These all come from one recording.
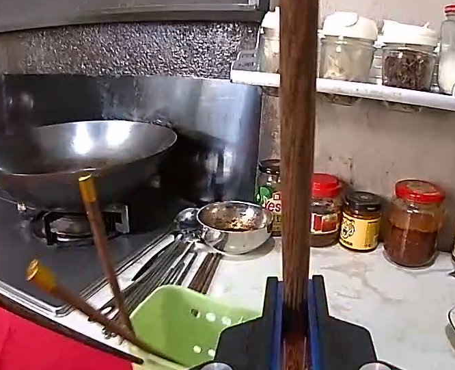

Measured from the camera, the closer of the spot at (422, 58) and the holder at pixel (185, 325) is the holder at pixel (185, 325).
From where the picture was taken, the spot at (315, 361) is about 8.8 centimeters away.
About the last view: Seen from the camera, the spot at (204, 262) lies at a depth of 65.6 centimeters.
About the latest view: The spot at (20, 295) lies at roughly 52.9 centimeters from the camera.
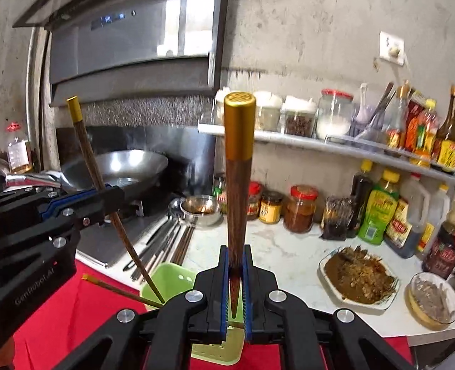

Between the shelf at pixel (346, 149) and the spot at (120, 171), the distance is 72.9 centimeters.
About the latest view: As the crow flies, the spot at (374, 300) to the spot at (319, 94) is 55.6 centimeters.
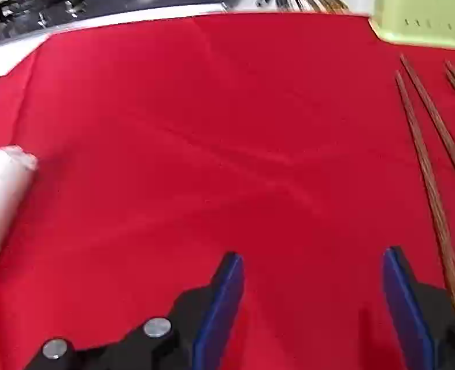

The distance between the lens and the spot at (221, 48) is 37.0 centimeters.
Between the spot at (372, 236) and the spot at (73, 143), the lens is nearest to the spot at (372, 236).
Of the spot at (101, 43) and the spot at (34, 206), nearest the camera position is the spot at (34, 206).
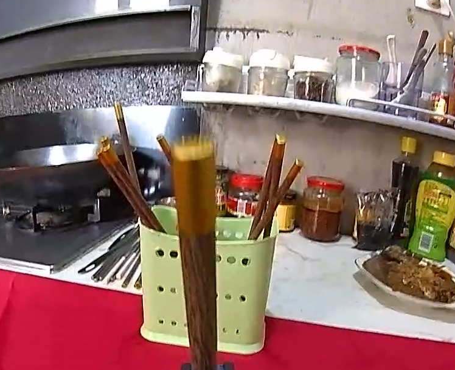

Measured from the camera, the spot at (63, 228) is 72.6 centimeters away.
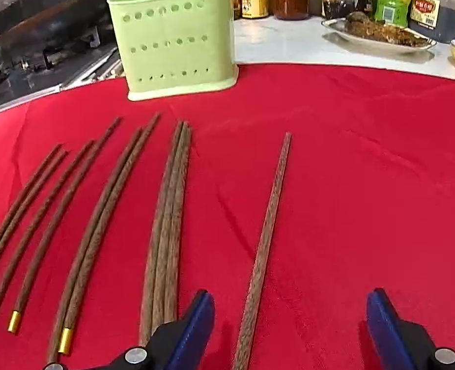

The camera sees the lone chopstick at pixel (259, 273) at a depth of 16.2 centimeters.
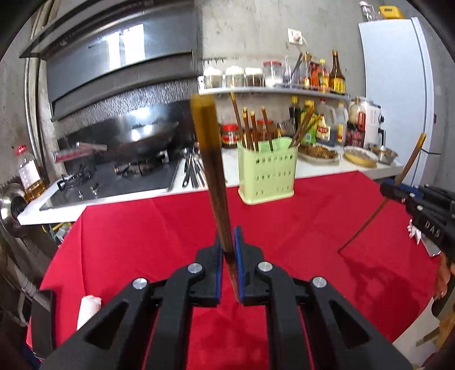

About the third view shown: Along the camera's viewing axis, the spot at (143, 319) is 16.3 centimeters out.
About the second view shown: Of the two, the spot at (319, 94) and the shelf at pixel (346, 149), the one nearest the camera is the shelf at pixel (346, 149).
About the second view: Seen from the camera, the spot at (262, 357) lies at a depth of 27.6 centimeters.
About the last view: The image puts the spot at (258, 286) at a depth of 7.1 centimeters.
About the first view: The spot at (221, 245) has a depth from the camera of 67.7 centimeters.
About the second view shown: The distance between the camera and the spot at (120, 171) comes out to 74.1 centimeters.
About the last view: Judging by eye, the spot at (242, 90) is 63.8 centimeters from the camera.
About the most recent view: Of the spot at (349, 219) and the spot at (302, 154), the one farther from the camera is the spot at (302, 154).
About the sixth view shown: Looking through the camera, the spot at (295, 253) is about 28.3 centimeters away.
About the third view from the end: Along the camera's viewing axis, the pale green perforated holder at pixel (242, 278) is 36.2 centimeters out.
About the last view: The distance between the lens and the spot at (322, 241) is 29.5 centimeters.
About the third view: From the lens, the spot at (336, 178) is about 21.2 centimeters away.
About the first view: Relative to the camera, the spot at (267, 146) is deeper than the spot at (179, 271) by 14.4 centimeters.
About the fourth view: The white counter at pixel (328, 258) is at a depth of 69.8 centimeters.
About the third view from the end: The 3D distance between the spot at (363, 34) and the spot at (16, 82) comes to 92.7 centimeters.
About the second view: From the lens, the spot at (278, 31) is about 52.2 centimeters away.
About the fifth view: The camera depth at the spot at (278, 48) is 47.7 centimeters.
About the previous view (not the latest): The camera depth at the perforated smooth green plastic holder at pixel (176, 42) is 31.7 centimeters.
